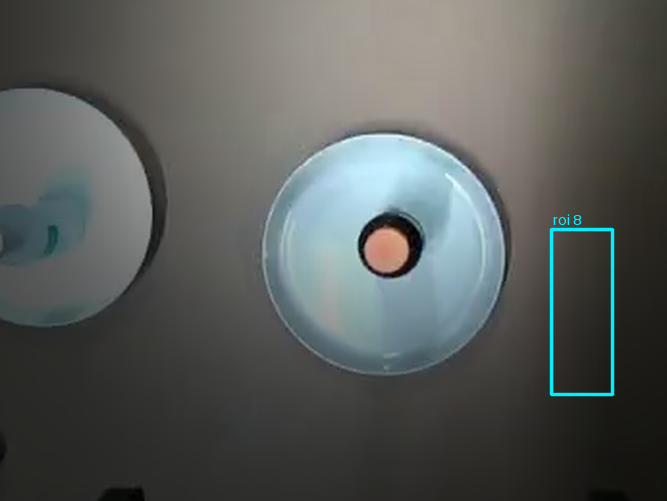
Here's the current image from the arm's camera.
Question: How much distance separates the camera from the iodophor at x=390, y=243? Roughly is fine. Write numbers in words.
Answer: Forty-eight centimetres

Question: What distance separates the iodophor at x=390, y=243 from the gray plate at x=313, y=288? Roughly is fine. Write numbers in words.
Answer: Thirteen centimetres

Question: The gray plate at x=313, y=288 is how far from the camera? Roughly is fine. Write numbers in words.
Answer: Fifty-nine centimetres

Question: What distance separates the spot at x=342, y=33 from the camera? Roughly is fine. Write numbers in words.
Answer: Fifty-seven centimetres

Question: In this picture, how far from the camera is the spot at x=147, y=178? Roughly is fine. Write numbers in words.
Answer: Sixty-one centimetres

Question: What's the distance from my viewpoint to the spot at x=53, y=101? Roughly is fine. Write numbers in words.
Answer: Fifty-nine centimetres

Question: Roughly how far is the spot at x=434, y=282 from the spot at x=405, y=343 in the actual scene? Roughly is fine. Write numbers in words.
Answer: Five centimetres

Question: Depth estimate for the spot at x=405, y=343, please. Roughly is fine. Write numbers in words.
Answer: Fifty-nine centimetres

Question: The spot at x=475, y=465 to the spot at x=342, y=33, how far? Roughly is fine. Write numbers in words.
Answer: Thirty-six centimetres

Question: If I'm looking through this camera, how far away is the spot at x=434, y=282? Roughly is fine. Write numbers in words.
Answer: Fifty-eight centimetres

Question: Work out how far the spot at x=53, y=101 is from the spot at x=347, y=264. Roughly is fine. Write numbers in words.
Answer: Twenty-six centimetres

